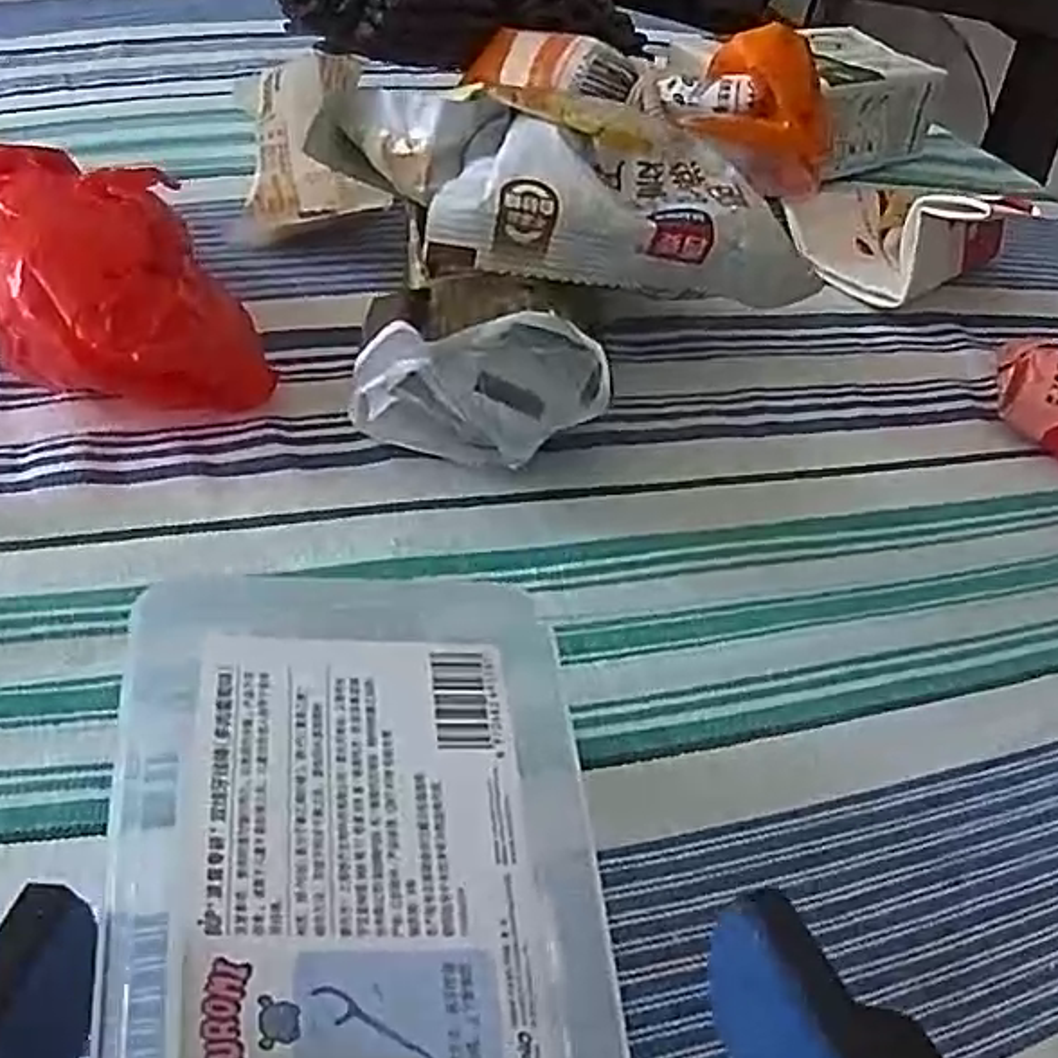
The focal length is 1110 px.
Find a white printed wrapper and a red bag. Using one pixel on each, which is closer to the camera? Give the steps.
White printed wrapper: pixel (364, 913), depth ≈ 11.7 cm
Red bag: pixel (83, 279), depth ≈ 20.2 cm
Comparison: 11.7 < 20.2
Closer to the camera: white printed wrapper
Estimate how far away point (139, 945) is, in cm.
11.2
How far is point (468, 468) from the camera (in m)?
0.22
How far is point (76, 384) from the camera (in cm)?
20.5
